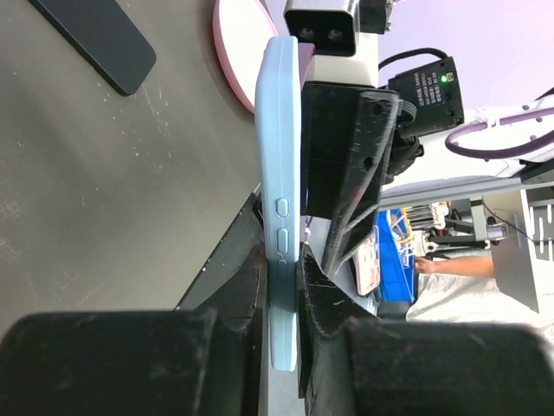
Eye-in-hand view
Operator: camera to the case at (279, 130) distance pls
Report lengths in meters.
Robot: 0.097 meters.
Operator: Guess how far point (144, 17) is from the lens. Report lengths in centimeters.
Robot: Around 34.3 centimeters.
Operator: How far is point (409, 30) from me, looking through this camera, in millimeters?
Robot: The camera is 630 millimeters from point (409, 30).
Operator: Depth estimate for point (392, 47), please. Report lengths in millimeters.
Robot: The camera is 654 millimeters from point (392, 47).
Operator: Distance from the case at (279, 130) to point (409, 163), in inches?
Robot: Roughly 11.8 inches.
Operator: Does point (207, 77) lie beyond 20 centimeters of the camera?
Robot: yes
